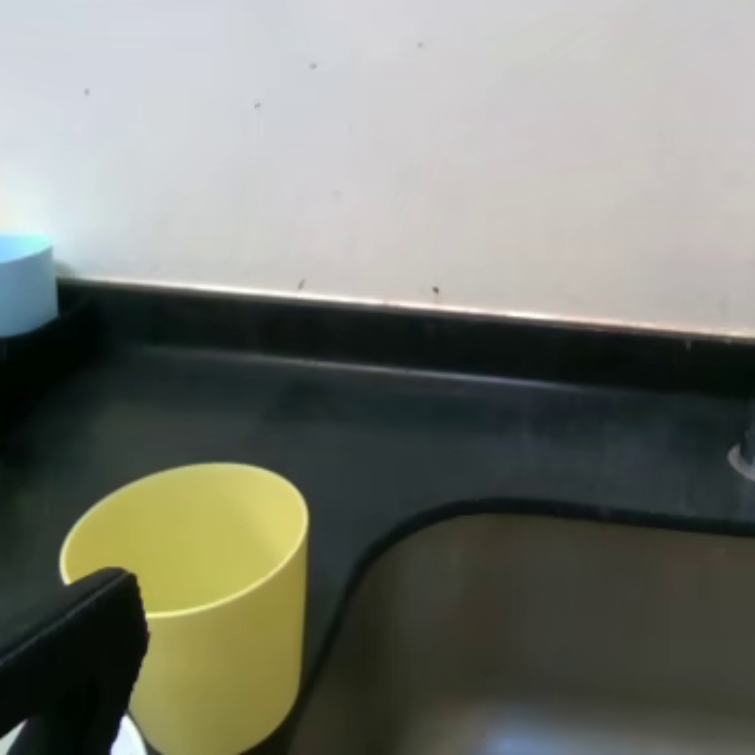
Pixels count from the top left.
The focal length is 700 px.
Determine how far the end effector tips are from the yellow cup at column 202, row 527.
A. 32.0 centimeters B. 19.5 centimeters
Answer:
B
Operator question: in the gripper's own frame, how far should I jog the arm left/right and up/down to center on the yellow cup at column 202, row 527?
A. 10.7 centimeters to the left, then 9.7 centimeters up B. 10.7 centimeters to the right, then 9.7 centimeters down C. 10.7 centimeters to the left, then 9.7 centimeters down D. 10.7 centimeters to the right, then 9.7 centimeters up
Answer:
C
